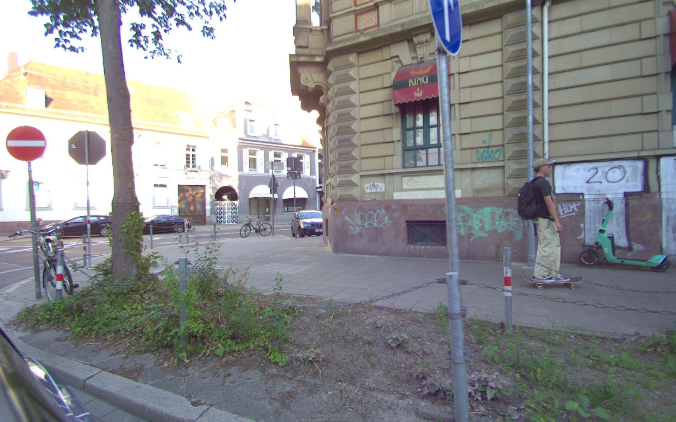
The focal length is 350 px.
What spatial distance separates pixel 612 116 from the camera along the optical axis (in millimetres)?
6359

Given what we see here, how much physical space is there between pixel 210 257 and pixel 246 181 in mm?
26889

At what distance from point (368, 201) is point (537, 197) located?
4093 millimetres

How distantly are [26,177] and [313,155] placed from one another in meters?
25.5

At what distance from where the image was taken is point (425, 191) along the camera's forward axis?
7.86 m

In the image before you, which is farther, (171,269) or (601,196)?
(171,269)

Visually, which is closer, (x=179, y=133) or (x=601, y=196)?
(x=601, y=196)

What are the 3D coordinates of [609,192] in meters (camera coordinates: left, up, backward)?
(-5.01, 0.31, -6.36)

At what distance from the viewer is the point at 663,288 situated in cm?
475

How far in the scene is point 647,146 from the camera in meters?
6.13

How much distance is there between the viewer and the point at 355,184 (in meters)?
8.66

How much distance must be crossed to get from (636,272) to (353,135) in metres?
6.00

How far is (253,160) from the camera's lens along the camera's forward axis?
38906mm

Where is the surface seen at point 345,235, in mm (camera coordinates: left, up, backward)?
(-320, -630, -8718)

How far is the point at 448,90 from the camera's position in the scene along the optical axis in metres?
2.11

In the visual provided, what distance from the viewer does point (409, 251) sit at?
7.95 m

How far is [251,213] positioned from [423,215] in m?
32.1

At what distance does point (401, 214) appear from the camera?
804 centimetres

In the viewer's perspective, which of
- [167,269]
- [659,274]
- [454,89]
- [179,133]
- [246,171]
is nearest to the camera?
[454,89]

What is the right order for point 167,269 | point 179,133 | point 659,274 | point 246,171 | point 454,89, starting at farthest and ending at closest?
point 246,171 → point 179,133 → point 167,269 → point 659,274 → point 454,89

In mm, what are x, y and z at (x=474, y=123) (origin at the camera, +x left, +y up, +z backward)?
(-3009, 1777, -7445)

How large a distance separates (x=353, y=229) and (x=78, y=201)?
27.1 metres

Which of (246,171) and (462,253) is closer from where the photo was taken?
(462,253)
